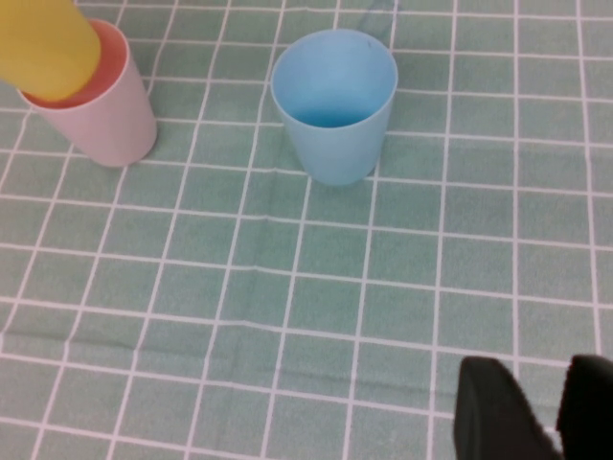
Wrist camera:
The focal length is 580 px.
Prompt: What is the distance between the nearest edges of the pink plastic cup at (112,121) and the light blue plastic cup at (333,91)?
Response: Roughly 0.093 metres.

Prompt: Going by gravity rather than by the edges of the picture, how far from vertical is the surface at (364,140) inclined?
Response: Roughly 5 degrees.

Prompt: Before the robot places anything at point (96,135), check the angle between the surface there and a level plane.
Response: Roughly 83 degrees.

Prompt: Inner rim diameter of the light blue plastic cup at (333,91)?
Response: Roughly 0.072 metres.

